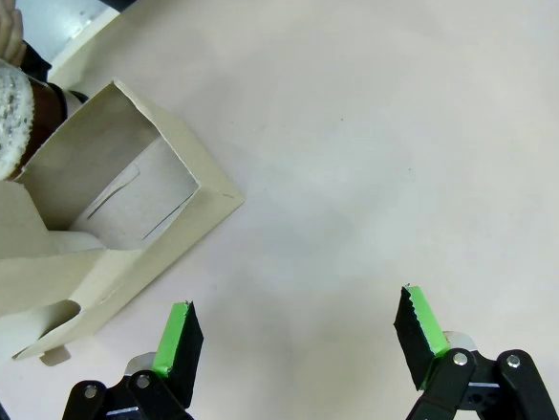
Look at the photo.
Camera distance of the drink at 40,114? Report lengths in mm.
202 millimeters
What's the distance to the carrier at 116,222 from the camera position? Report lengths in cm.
25.8 centimeters
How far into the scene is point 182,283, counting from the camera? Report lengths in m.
0.247 meters
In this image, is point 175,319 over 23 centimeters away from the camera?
nope
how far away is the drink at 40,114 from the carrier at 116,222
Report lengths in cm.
10.5 centimeters
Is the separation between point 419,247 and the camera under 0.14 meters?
nope
